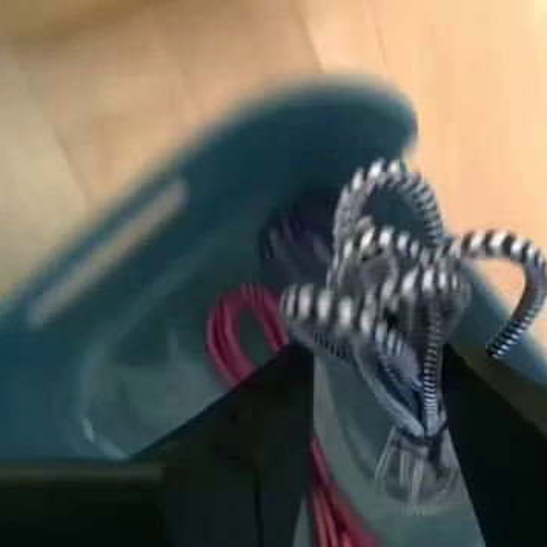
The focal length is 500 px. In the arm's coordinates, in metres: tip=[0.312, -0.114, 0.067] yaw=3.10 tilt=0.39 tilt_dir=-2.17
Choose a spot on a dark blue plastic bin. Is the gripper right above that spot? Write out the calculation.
Dark blue plastic bin: at (77, 308)
Spot straight below the gripper: (383, 359)
Error right in the picture ≈ -0.084 m
Error up in the picture ≈ 0.005 m
Picture right, in the arm's axes = (cos(yaw), sin(yaw)) = (cos(3.10), sin(3.10)) = (-0.999, 0.042)
Picture up, in the arm's axes = (-sin(yaw), cos(yaw)) = (-0.042, -0.999)
Move = error right · picture right + error up · picture up = -0.084 · (-0.999, 0.042) + 0.005 · (-0.042, -0.999) = (0.084, -0.009) m
New position = tip + move = (0.312, -0.114) + (0.084, -0.009) = (0.396, -0.123) m
Distance to move = √(0.084² + (-0.009)²) = 0.084 m
Lined up (within 0.02 m)? 0.084 ≥ 0.02, so no
